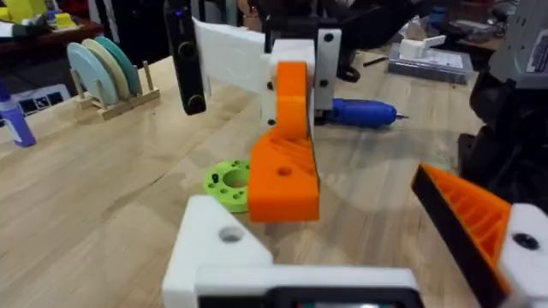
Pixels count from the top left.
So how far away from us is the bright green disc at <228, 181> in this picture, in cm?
42 cm

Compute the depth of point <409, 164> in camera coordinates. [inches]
19 in

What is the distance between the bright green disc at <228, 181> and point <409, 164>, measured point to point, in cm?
28 cm

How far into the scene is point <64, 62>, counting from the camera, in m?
1.79 m

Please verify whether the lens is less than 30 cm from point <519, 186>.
no

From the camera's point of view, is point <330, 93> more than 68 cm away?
no

